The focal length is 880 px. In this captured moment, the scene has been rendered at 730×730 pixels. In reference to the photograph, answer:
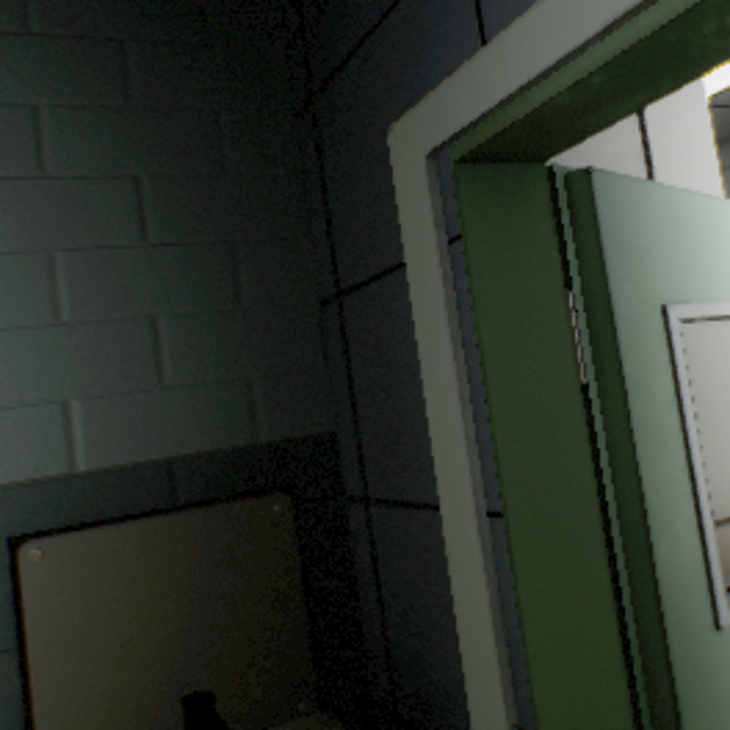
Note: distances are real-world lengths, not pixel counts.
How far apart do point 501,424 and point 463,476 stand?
131mm

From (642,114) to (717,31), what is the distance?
180 centimetres

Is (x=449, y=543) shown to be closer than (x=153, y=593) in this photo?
Yes

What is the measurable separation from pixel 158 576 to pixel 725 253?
5.05ft

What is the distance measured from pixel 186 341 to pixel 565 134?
3.54 feet

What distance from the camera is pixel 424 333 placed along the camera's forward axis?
1.68m

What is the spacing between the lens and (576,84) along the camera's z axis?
3.92 feet

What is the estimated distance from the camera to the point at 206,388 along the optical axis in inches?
84.9

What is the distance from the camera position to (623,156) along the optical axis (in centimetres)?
273

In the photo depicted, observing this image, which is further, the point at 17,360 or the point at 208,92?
the point at 208,92

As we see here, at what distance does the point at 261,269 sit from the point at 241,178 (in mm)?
233

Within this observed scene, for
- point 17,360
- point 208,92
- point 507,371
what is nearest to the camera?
point 507,371

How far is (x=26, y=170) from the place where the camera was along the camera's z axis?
2.06m

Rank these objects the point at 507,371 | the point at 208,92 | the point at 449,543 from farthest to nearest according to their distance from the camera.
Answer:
the point at 208,92 → the point at 449,543 → the point at 507,371

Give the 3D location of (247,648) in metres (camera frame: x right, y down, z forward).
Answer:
(-0.25, 0.63, 2.11)

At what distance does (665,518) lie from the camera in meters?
1.67

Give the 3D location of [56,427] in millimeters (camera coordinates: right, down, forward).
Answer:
(-647, 124, 2037)

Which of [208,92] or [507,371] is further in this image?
[208,92]

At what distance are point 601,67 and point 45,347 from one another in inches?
54.9

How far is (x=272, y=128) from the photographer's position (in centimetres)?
227

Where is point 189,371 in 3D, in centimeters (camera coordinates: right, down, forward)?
(-39, 1, 214)

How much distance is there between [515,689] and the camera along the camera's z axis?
155 centimetres

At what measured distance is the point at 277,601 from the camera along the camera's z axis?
2.15 metres
